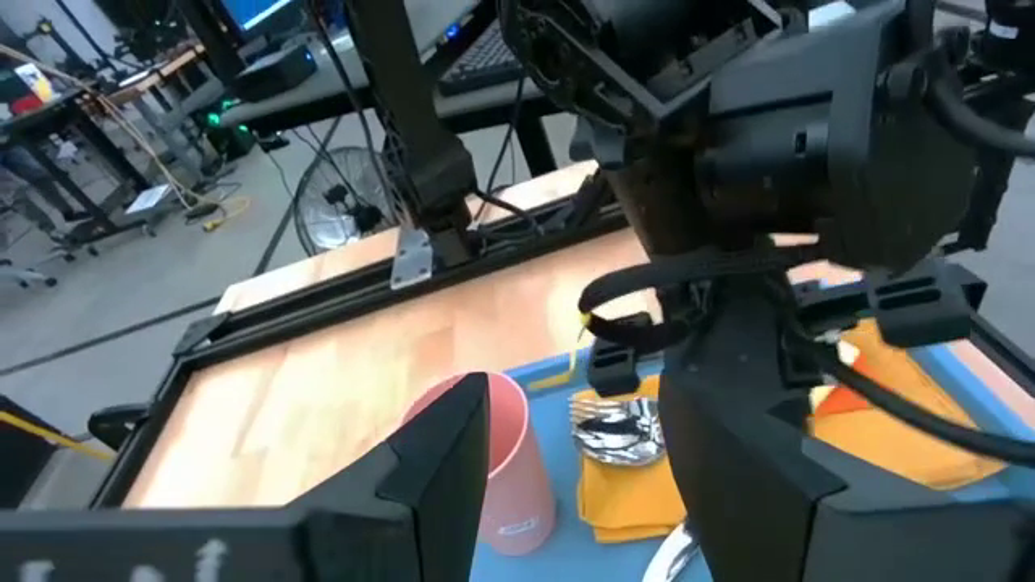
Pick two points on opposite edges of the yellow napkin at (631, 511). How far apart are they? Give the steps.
Physical size ≈ 4.3 cm
Opposite edges: (631, 468), (631, 539)
Apparent size = 539 - 468 = 71 px
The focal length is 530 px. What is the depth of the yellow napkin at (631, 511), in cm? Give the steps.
Depth = focal length * physical size / apparent size = 530 * 4.3 / 71 = 32.1 cm
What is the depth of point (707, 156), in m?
0.182
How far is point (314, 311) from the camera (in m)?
0.617
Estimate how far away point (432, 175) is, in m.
0.504
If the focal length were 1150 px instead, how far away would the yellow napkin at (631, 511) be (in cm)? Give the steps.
Depth = focal length * physical size / apparent size = 1150 * 4.3 / 71 = 69.6 cm
